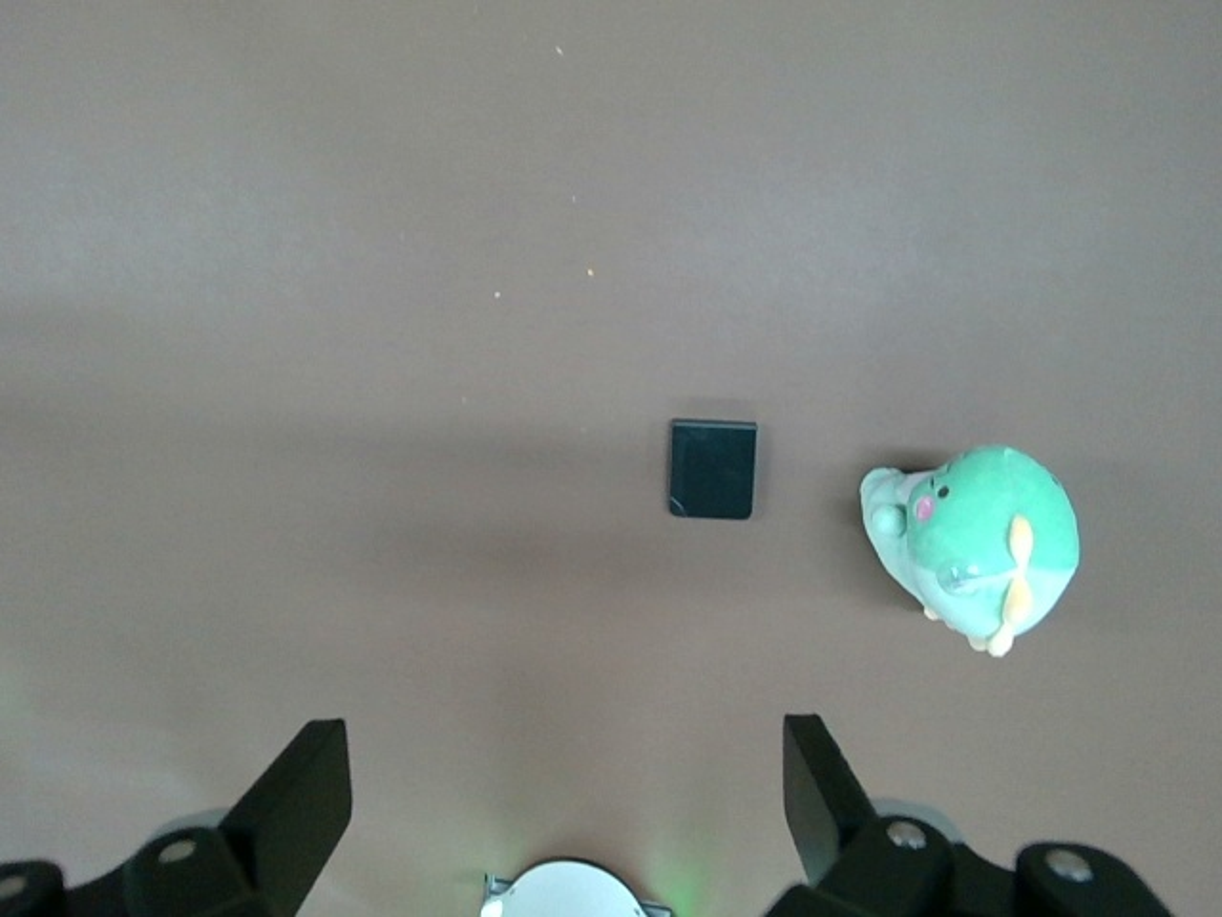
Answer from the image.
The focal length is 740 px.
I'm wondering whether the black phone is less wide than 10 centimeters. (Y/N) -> Y.
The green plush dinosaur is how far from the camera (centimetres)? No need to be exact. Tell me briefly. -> 45 centimeters.
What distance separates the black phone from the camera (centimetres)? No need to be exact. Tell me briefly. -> 63 centimeters, roughly.
